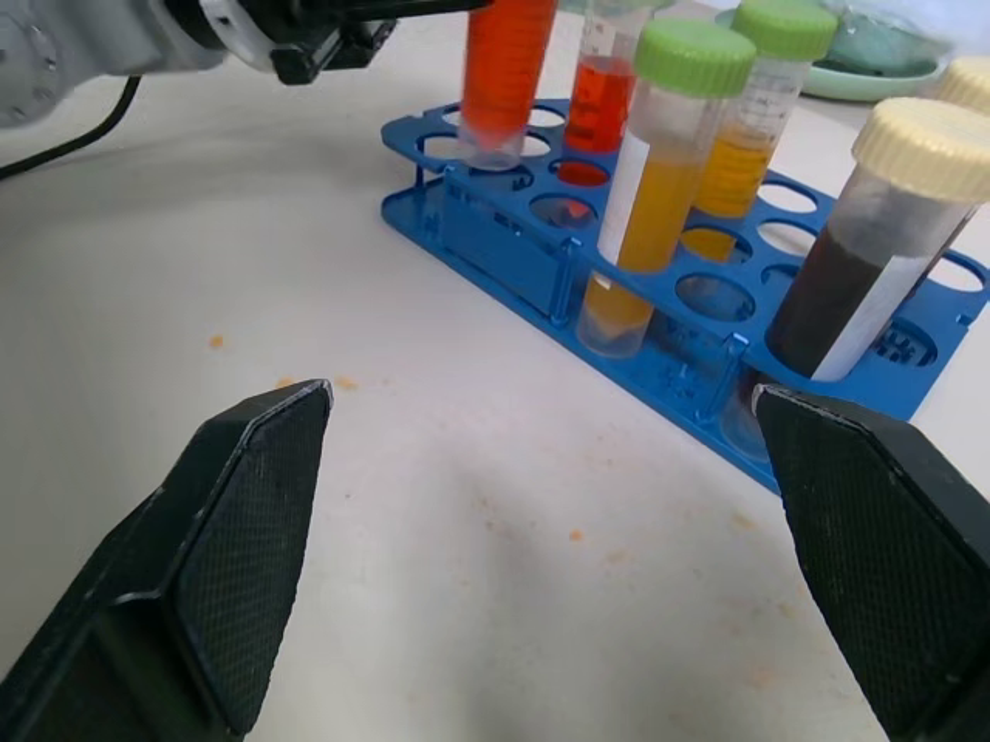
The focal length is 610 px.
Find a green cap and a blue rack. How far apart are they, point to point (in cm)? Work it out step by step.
Green cap: at (689, 57), depth: about 17.6 cm
Blue rack: at (503, 228), depth: about 25.5 cm
Gap in the image plane: about 6.1 cm
Depth gap = 25.5 - 17.6 = 7.9 cm
Distance = sqrt(gap in the image plane^2 + depth gap^2) = sqrt(6.1^2 + 7.9^2) = 10.0 cm
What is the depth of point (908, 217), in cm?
15.6
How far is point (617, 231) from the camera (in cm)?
21.8
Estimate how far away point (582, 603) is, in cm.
18.0
